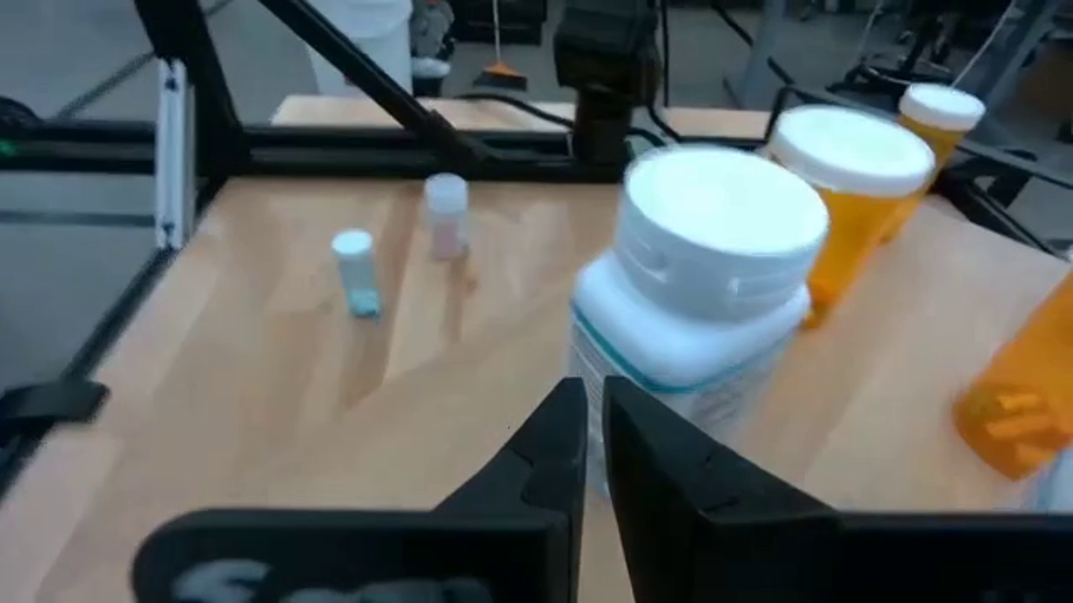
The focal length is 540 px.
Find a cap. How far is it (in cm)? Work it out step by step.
Pixel: (847, 149)
Opposite edges: (776, 127), (925, 177)
Span in pixels = sqrt((925 - 776)^2 + (177 - 127)^2) = 157 px
Physical span: about 4.4 cm
Distance = focal length * physical span / span in pixels = 540 * 4.4 / 157 = 15.1 cm
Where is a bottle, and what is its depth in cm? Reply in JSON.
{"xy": [691, 295], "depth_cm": 10.3}
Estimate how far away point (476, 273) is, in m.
0.431
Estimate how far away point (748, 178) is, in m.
0.111
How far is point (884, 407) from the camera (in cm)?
17.3
